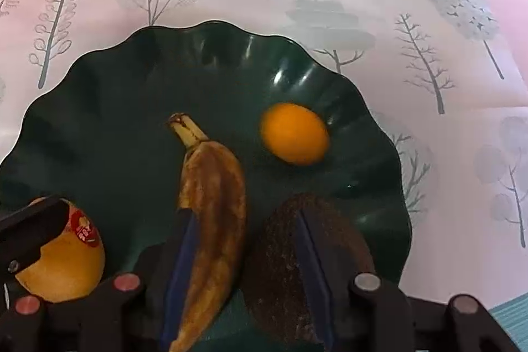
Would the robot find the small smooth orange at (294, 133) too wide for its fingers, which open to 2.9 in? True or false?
false

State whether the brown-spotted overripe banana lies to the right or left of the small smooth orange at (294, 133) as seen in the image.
left

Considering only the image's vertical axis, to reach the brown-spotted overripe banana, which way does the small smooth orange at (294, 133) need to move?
down

